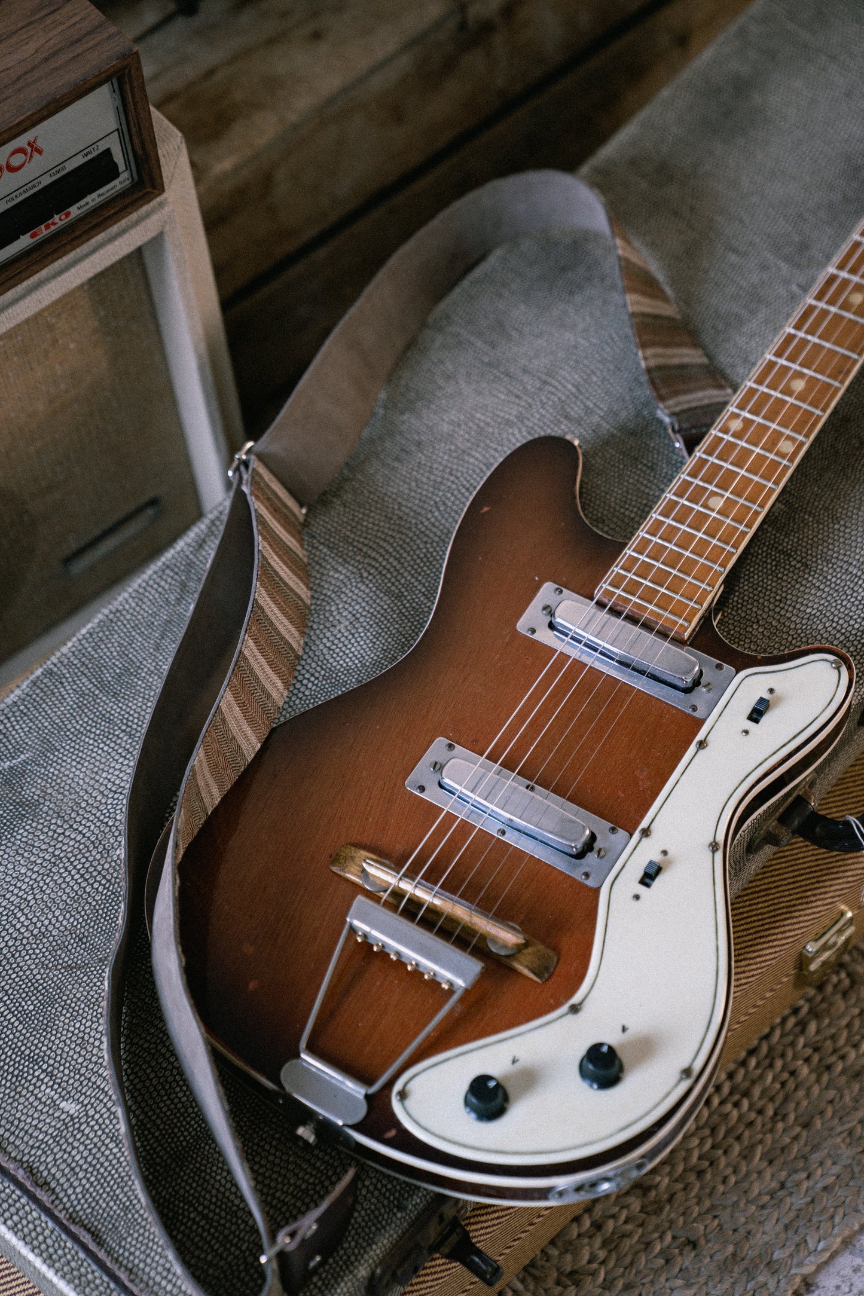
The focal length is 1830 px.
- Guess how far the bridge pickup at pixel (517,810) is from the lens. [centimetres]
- It's 89.4 centimetres away.
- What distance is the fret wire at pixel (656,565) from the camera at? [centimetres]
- Depth: 97.7 centimetres.
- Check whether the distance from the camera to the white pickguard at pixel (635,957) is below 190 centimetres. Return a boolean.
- True
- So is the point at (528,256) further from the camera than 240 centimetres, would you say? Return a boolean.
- False
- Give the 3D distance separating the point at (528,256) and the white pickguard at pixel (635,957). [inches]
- ~21.2 inches
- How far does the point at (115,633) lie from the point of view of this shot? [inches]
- Roughly 41.4 inches.
